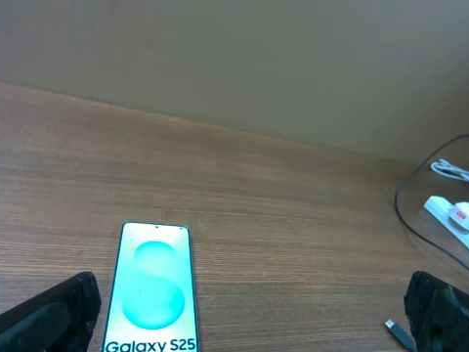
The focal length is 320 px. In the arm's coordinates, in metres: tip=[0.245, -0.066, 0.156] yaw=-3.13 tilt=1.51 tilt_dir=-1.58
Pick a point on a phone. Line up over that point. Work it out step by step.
Phone: pixel (151, 326)
Spot straight below the gripper: below the image
Error right in the image ≈ -0.028 m
Error up in the image ≈ 0.088 m
Image right, in the arm's axes = (cos(yaw), sin(yaw)) = (cos(-3.13), sin(-3.13)) = (-1.000, -0.012)
Image up, in the arm's axes = (-sin(yaw), cos(yaw)) = (0.012, -1.000)
Move = error right × image right + error up × image up = -0.028 × (-1.000, -0.012) + 0.088 × (0.012, -1.000) = (0.029, -0.088) m
Target = tip + move = (0.245, -0.066) + (0.029, -0.088) = (0.274, -0.154) m
Distance to move = √(0.029² + (-0.088)²) = 0.093 m
Lined up before moving (within 0.02 m)? 0.093 ≥ 0.02, so no
